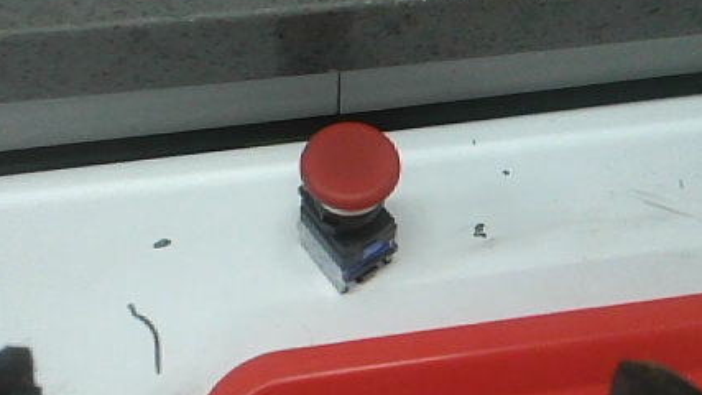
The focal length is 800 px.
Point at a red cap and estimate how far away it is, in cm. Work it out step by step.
Position in the image: (349, 162)
Edge pixels: (316, 133), (383, 200)
Apparent size = √((383 − 316)² + (200 − 133)²) = 95 px
Physical size ≈ 3.8 cm
Distance from the camera = focal length × physical size ÷ apparent size = 800 × 3.8 ÷ 95 = 32.0 cm
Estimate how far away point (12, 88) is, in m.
0.329
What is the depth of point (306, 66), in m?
0.342
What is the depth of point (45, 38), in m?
0.307
